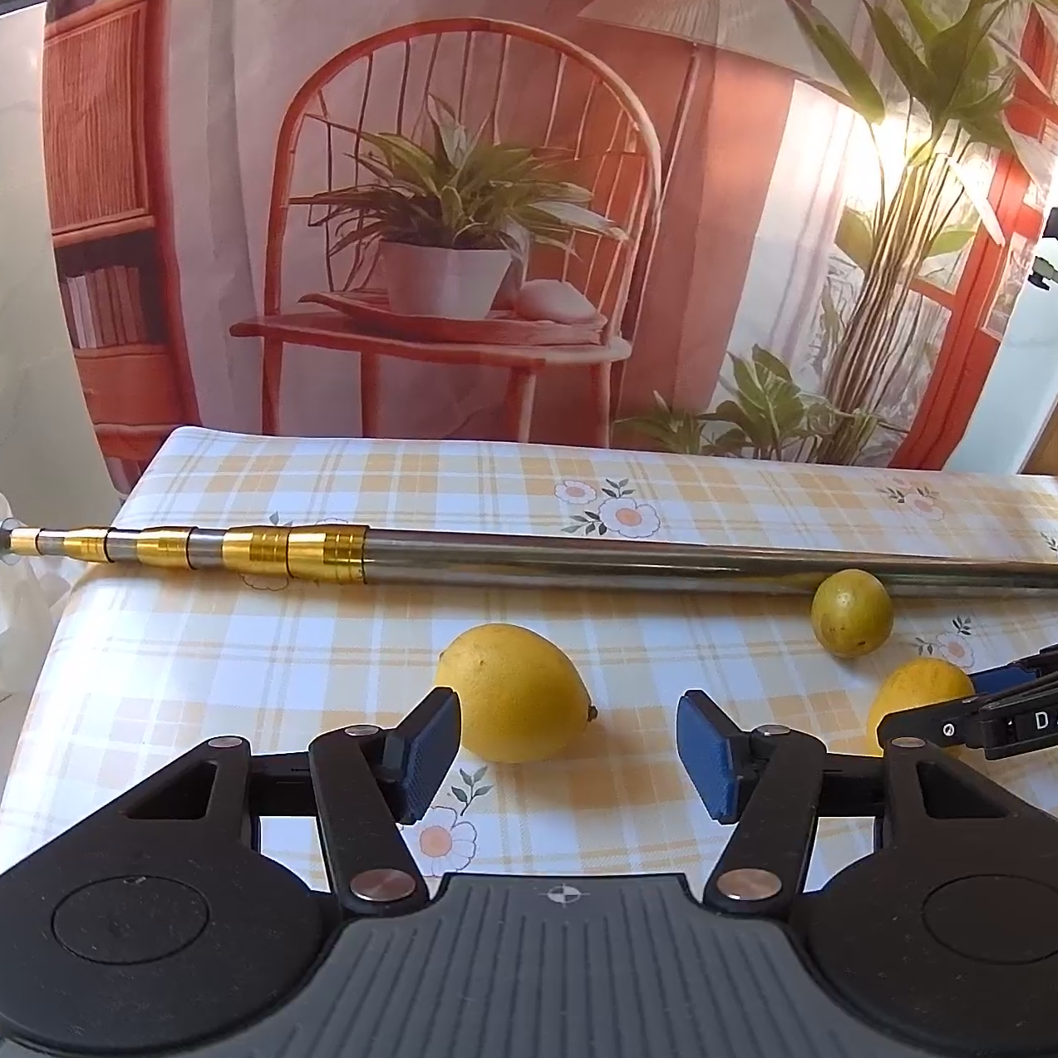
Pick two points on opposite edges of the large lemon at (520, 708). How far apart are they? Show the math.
Actual span: about 5.8 cm
Edge pixels: (482, 625), (544, 759)
Span in the image = sqrt((544 - 482)^2 + (759 - 625)^2) = 148 px
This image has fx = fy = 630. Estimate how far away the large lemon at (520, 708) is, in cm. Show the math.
Depth = focal length * actual span / span in the image = 630 * 5.8 / 148 = 24.7 cm
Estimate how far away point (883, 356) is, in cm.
68.1
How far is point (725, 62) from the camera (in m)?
0.460
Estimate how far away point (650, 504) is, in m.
0.406
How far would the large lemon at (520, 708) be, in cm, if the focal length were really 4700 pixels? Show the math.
Depth = focal length * actual span / span in the image = 4700 * 5.8 / 148 = 184.2 cm
